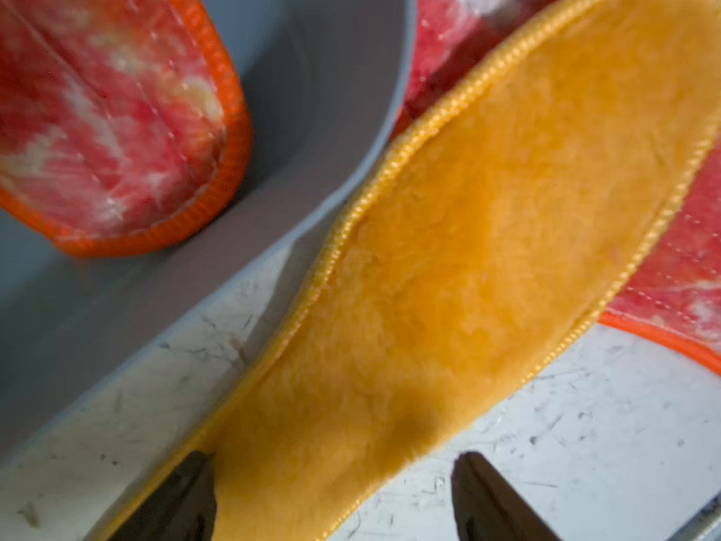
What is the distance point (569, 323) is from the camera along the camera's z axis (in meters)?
0.10

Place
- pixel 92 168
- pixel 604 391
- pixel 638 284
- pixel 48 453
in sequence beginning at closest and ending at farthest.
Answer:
pixel 92 168, pixel 48 453, pixel 638 284, pixel 604 391

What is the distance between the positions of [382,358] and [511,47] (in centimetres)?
7.5

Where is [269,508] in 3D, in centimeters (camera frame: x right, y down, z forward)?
(-2.8, 6.8, 10.2)

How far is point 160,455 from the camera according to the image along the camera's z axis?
0.10 meters

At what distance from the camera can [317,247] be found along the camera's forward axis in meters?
0.09

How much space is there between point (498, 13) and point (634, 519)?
0.20 m

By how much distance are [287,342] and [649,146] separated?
0.10 m

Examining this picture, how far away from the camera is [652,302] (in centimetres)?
12.0

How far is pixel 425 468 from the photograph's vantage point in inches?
4.92

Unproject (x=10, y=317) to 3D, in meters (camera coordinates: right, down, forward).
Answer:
(-0.085, 0.011, 0.077)

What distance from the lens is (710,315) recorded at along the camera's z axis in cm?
12.8

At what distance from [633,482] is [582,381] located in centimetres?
6.4

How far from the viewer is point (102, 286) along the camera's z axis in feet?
0.27

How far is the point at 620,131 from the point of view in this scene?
3.50 inches

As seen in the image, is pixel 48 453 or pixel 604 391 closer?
pixel 48 453

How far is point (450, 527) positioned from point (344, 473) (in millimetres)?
63

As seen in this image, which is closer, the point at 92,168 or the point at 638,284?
the point at 92,168

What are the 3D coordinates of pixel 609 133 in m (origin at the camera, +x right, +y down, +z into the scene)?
(0.060, -0.031, 0.089)

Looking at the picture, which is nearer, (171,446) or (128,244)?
(128,244)

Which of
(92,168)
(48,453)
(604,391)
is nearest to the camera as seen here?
(92,168)

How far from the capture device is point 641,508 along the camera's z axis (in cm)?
16.3

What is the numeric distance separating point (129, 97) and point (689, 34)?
0.12 metres
